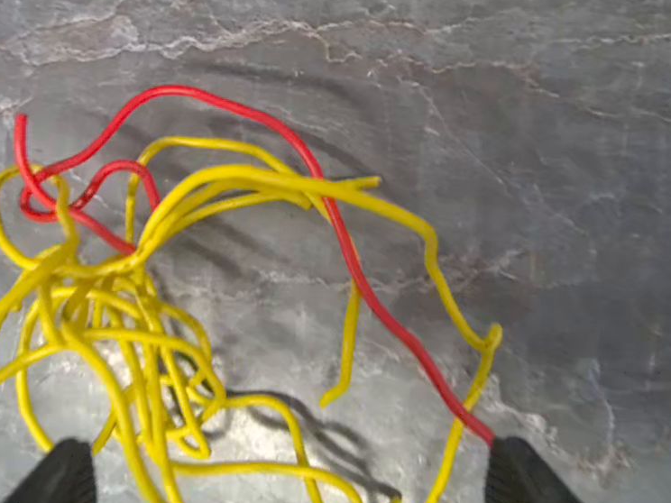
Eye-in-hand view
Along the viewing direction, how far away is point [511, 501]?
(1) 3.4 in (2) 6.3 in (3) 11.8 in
(1)
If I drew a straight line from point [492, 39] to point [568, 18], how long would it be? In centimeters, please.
2.0 cm.
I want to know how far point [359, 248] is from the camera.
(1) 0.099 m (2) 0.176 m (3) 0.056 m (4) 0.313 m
(2)
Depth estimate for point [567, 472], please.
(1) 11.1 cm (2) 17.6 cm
(2)
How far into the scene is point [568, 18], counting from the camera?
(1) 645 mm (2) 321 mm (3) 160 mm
(3)
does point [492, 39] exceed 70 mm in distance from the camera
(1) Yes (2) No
(1)
